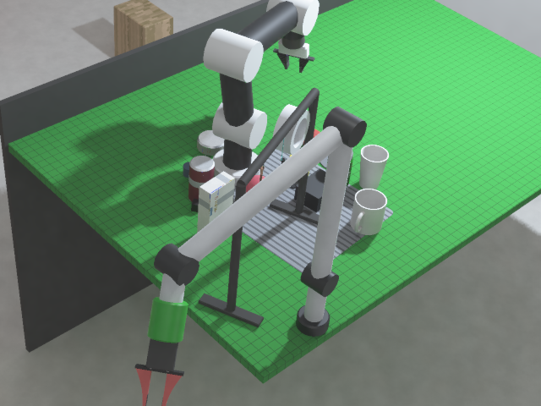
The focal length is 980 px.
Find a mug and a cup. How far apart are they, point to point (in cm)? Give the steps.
Mug: pixel (368, 211), depth ≈ 253.4 cm
Cup: pixel (372, 166), depth ≈ 266.1 cm
Gap in the image plane ≈ 12.5 cm
Depth gap = 266.1 − 253.4 = 12.7 cm
Total distance = √(gap in the image plane² + depth gap²) = √(12.5² + 12.7²) = 17.8 cm
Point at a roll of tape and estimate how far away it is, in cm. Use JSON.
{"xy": [294, 133], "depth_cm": 232.5}
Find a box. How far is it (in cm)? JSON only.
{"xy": [215, 198], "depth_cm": 242.6}
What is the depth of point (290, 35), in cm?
272.6
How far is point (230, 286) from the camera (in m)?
2.268
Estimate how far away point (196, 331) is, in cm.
345.9
